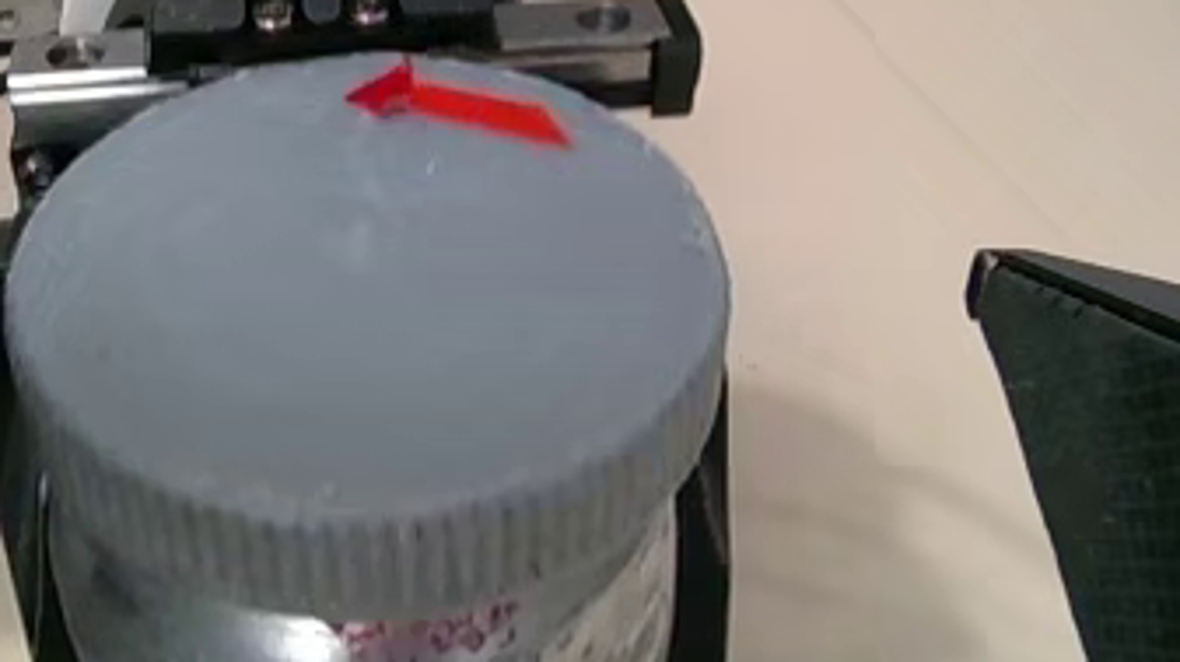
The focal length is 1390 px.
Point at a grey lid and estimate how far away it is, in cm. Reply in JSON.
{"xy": [351, 362], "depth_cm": 8.4}
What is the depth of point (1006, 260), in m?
0.10
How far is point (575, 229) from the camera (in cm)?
9.5
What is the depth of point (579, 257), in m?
0.09
